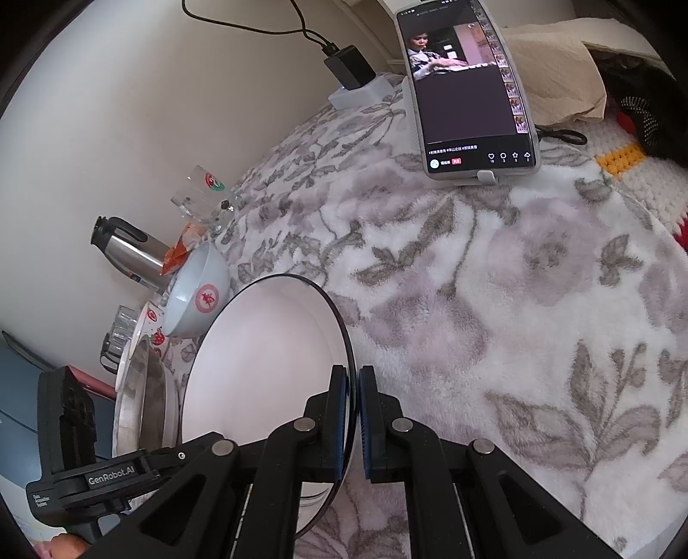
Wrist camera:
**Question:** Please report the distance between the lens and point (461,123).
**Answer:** 0.124 meters

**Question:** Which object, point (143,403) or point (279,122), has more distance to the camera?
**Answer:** Point (279,122)

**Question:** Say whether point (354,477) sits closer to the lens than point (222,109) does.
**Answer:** Yes

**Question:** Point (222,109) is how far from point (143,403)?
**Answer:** 0.583 meters

